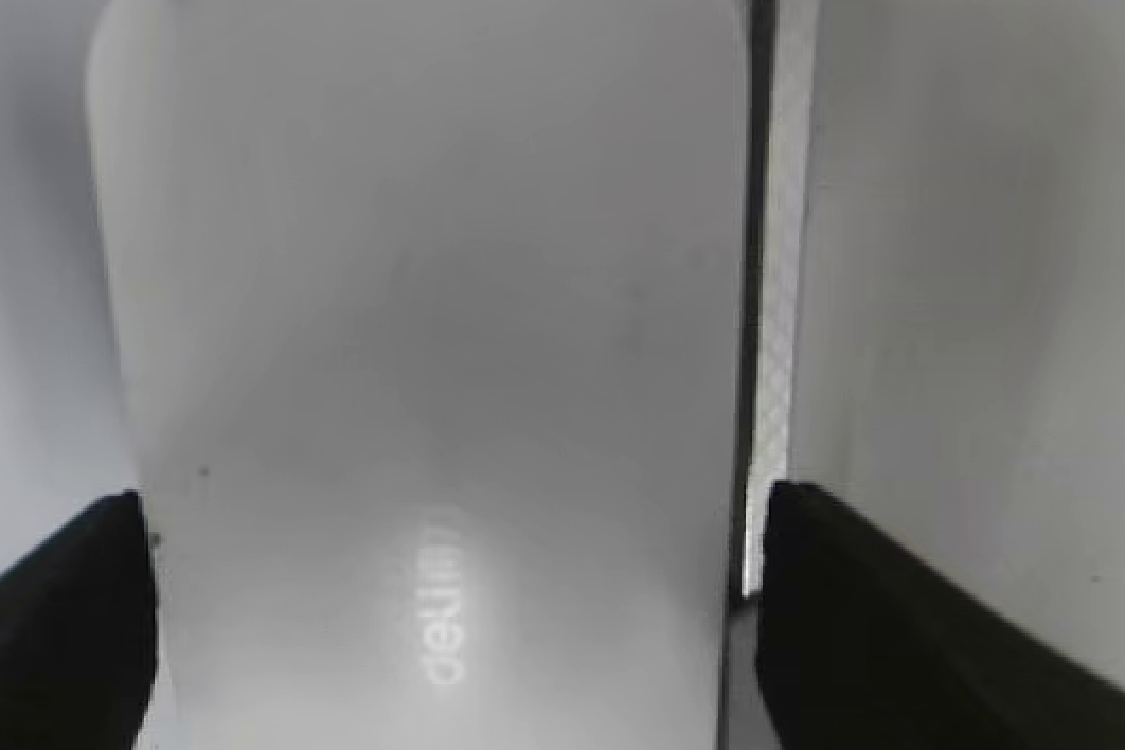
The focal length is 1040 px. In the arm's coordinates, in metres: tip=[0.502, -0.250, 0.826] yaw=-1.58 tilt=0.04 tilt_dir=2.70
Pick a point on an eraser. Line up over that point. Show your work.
Eraser: at (450, 549)
Going straight down, the gripper lands at: (454, 558)
Offset right in the image ≈ -0.001 m
Offset up in the image ≈ 0.005 m
Image right, in the arm's axes = (cos(yaw), sin(yaw)) = (cos(-1.58), sin(-1.58)) = (-0.009, -1.000)
Image up, in the arm's axes = (-sin(yaw), cos(yaw)) = (1.000, -0.009)
Move = offset right × image right + offset up × image up = -0.001 × (-0.009, -1.000) + 0.005 × (1.000, -0.009) = (0.005, 0.001) m
New position = tip + move = (0.502, -0.250) + (0.005, 0.001) = (0.507, -0.249) m
Length of the move = √(0.005² + 0.001²) = 0.005 m
Lined up before the move (within 0.02 m)? 0.005 < 0.02, so yes
